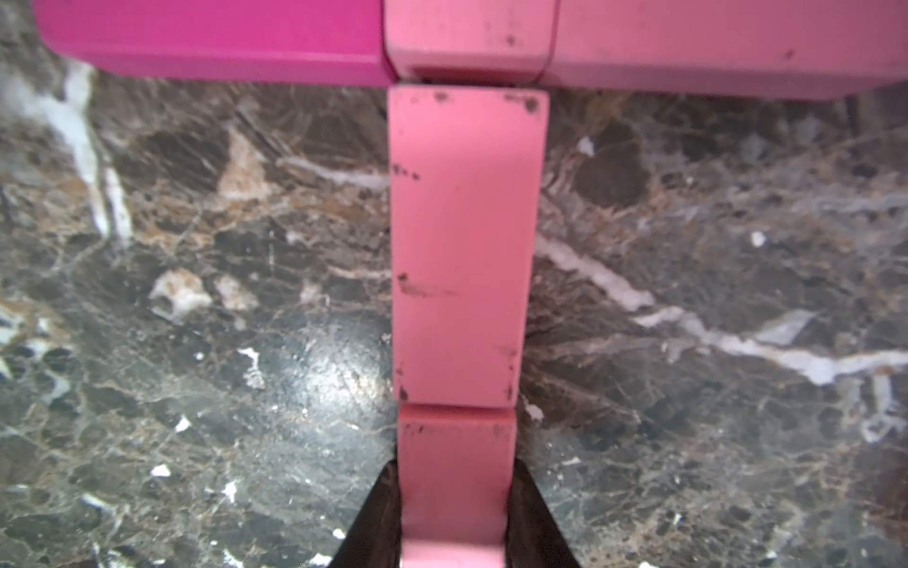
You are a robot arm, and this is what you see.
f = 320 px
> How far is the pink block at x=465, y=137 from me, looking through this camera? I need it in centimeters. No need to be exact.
approximately 6cm
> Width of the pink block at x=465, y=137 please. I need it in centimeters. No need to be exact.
approximately 3cm
